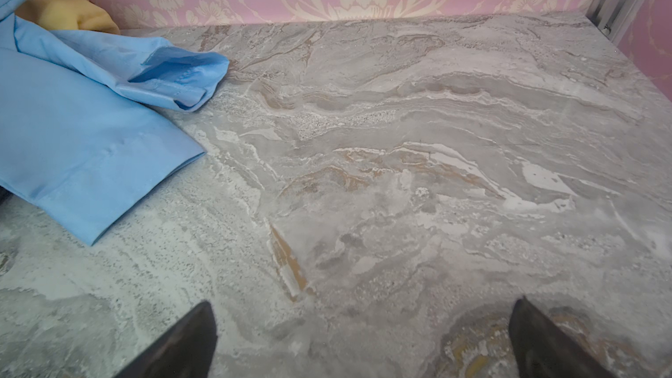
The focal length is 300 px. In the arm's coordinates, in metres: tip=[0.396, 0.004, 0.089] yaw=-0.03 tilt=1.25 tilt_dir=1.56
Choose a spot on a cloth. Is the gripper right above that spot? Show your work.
Cloth: pixel (54, 10)
Going straight down, the gripper lands at: (364, 371)
Gap right in the image ≈ -0.323 m
Gap up in the image ≈ 0.291 m
Image right, in the arm's axes = (cos(yaw), sin(yaw)) = (cos(-0.03), sin(-0.03)) = (1.000, -0.030)
Image up, in the arm's axes = (-sin(yaw), cos(yaw)) = (0.030, 1.000)
Move = gap right * image right + gap up * image up = -0.323 * (1.000, -0.030) + 0.291 * (0.030, 1.000) = (-0.314, 0.301) m
New position = tip + move = (0.396, 0.004) + (-0.314, 0.301) = (0.082, 0.305) m
Distance to move = sqrt((-0.314)^2 + 0.301^2) = 0.435 m
Lined up (within 0.02 m)? 0.435 >= 0.02, so no
